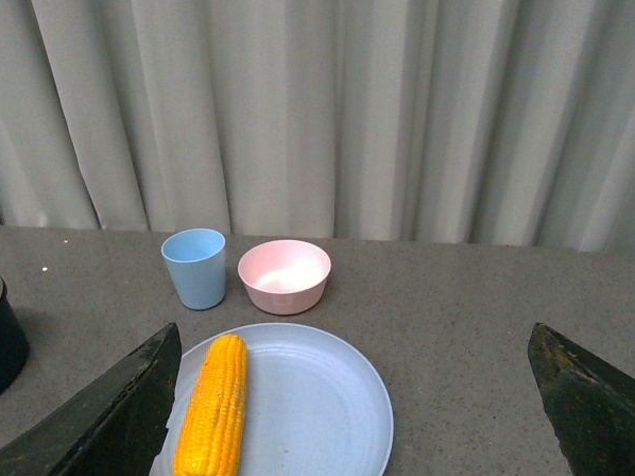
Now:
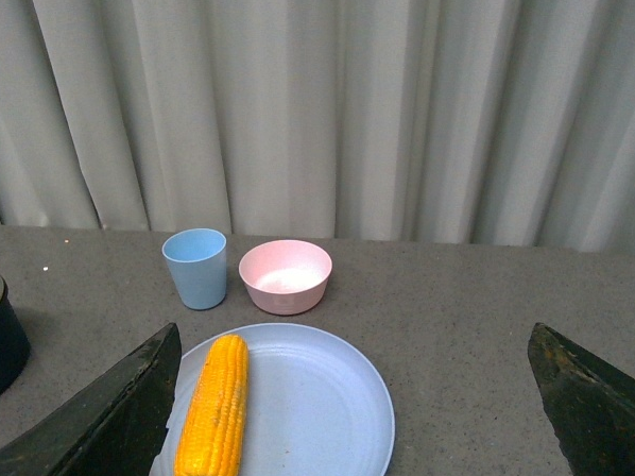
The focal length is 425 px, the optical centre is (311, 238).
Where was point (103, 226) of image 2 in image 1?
[102, 227]
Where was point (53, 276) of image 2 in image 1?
[52, 277]
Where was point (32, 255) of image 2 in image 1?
[31, 256]
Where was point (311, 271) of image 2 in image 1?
[310, 271]
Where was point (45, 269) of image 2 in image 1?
[44, 269]
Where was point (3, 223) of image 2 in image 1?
[2, 224]
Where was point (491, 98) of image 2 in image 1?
[489, 98]
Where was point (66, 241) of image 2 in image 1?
[65, 242]
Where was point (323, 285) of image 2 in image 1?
[322, 285]
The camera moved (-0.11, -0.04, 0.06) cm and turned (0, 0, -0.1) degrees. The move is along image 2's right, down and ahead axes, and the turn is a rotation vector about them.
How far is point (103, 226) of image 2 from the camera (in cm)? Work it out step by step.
Same point in image 1: (102, 227)
Lens distortion: small
With the camera's turn undone = (102, 227) rotated by (0, 0, 0.1) degrees = (102, 227)
Disparity in x = 102 - 103 = -1 px, too small to triangulate
Estimated depth ~ 71.9 cm
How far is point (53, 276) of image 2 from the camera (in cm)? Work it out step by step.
Same point in image 1: (52, 277)
Lens distortion: small
With the camera's turn undone = (52, 277) rotated by (0, 0, 0.1) degrees = (52, 277)
Disparity in x = 52 - 53 = -1 px, too small to triangulate
Estimated depth ~ 60.1 cm
